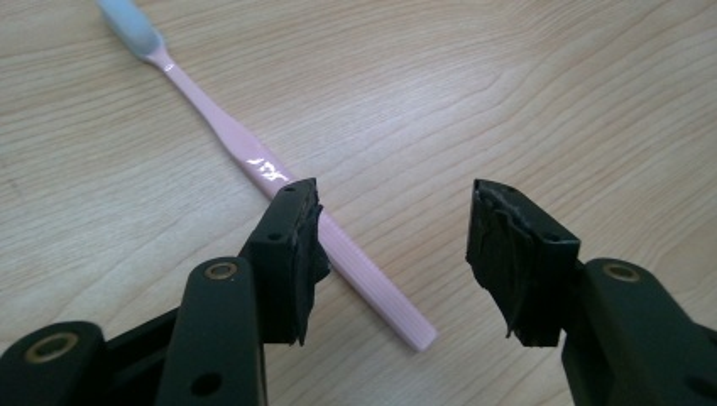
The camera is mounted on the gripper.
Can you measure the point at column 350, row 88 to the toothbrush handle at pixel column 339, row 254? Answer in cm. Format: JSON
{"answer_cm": 7.3}
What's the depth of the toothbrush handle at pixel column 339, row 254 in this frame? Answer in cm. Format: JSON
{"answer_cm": 14.5}
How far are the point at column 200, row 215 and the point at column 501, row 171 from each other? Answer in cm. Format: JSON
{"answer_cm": 13.3}
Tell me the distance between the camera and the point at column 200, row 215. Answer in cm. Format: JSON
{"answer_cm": 14.0}
